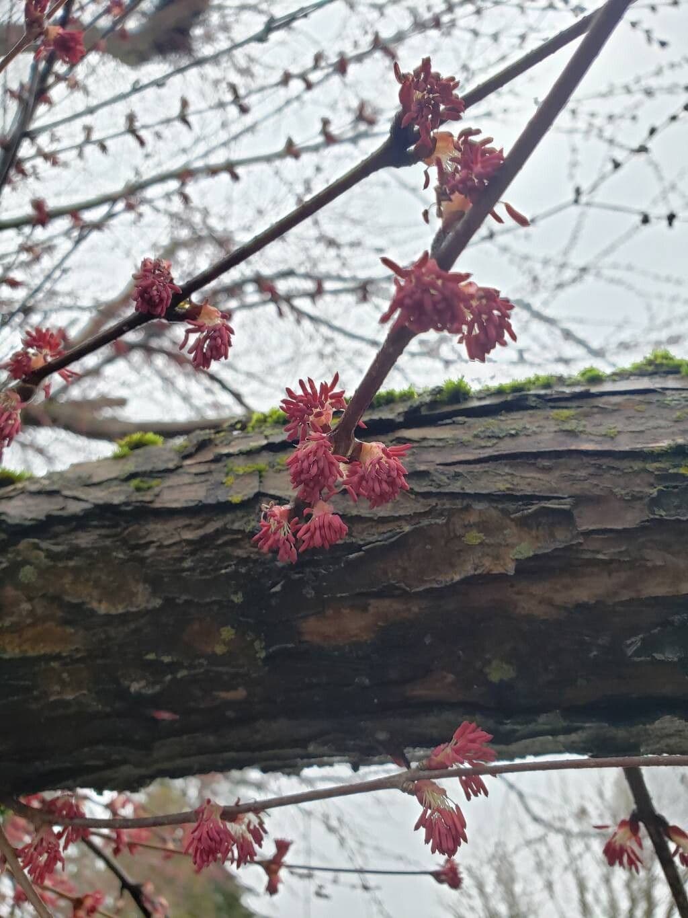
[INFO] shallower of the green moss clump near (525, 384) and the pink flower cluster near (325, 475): the pink flower cluster
